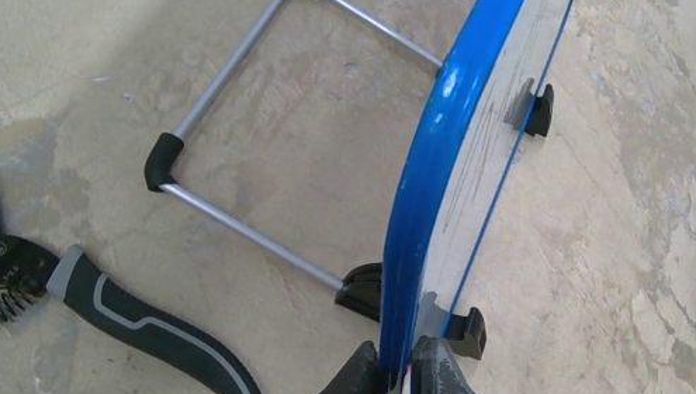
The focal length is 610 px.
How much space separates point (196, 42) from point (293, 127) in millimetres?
61

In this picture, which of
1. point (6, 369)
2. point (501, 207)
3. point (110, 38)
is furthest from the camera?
point (501, 207)

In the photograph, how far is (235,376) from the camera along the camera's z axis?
251 millimetres

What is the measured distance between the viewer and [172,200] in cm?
27.9

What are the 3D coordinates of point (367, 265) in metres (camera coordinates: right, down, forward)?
(0.010, 0.032, 0.286)

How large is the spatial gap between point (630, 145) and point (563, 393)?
18.4 cm

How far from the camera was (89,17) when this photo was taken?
304mm

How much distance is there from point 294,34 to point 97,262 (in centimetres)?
15.5

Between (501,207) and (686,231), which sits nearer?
(501,207)

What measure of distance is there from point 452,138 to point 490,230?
0.850 ft

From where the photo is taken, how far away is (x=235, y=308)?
0.878 ft

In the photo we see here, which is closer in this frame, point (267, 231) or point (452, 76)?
point (452, 76)

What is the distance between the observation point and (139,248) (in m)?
0.266

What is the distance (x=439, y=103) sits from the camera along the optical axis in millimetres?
78

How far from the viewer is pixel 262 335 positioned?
10.45 inches

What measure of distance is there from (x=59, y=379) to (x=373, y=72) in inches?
8.35

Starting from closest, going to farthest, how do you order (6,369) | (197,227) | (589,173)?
(6,369) < (197,227) < (589,173)

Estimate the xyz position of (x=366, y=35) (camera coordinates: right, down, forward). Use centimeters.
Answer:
(1.2, -9.0, 35.3)

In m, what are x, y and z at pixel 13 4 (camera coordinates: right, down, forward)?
(-0.145, -0.083, 0.296)

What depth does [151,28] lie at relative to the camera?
1.024 feet

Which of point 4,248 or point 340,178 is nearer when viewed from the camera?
point 4,248

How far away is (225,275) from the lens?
272 millimetres

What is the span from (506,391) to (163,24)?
246 mm
